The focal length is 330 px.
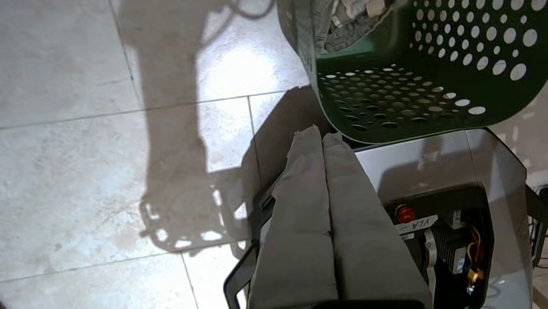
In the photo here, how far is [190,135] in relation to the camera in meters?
0.698

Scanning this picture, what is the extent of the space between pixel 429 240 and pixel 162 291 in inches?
25.31

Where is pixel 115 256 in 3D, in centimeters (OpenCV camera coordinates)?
(-36.9, 23.8, 78.0)

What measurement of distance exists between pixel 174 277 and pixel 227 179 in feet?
0.969

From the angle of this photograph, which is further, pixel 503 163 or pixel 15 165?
pixel 15 165

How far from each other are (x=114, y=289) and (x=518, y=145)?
3.500 feet

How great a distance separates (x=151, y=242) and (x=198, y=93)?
368 mm

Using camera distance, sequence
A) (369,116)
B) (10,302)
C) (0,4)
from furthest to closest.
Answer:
(10,302) → (0,4) → (369,116)

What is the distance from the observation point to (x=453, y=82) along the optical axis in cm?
46.1

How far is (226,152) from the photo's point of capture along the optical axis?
0.721m

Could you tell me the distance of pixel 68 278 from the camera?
788mm

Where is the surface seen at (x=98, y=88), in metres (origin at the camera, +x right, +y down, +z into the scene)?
(-0.335, -0.125, 0.642)

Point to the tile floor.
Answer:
(68, 122)

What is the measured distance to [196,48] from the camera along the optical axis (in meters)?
0.637

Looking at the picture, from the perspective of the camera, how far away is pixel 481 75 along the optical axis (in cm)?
41.9

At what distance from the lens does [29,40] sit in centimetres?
59.7

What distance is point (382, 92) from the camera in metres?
0.487

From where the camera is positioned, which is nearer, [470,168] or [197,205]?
[470,168]
